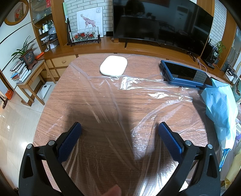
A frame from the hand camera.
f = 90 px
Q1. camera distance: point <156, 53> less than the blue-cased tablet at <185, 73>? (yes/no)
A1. No

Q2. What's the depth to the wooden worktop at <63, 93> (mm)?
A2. 145 millimetres

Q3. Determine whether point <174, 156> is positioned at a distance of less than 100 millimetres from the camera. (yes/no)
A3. Yes

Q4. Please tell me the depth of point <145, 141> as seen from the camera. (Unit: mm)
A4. 102 millimetres

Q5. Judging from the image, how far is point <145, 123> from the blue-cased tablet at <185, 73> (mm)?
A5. 140 millimetres

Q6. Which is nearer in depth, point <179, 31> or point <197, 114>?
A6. Point <197, 114>

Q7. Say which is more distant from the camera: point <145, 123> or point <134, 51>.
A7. Point <134, 51>

